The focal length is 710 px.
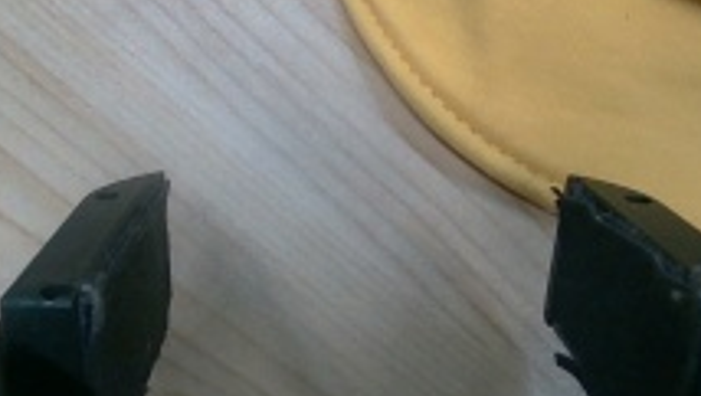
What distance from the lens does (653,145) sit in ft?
0.387

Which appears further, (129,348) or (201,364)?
(201,364)

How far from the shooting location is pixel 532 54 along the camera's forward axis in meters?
0.117

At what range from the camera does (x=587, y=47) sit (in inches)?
4.52

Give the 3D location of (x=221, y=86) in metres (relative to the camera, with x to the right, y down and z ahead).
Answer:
(-0.024, -0.020, 0.128)

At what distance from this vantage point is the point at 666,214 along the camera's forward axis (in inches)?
3.37

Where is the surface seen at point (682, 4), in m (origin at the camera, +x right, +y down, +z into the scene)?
(0.049, -0.029, 0.109)

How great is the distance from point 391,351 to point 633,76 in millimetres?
57

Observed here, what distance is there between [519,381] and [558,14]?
5.8 centimetres

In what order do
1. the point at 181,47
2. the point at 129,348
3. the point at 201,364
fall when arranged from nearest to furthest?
1. the point at 129,348
2. the point at 201,364
3. the point at 181,47

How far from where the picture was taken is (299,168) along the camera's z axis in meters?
0.124

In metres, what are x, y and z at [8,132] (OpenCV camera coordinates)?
(-0.059, -0.011, 0.119)

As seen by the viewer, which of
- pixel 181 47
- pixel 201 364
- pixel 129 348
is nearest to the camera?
pixel 129 348

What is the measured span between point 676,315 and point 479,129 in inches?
2.15

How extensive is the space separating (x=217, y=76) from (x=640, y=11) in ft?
0.231

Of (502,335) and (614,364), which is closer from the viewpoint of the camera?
(614,364)

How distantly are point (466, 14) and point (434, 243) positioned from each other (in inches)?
1.52

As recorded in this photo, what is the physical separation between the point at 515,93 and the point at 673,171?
1.10 inches

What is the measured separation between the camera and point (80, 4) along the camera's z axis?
130 mm

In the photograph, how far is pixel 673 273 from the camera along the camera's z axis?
0.246ft

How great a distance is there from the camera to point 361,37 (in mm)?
132

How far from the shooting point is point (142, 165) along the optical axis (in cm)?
12.0

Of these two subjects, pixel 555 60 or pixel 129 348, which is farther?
pixel 555 60
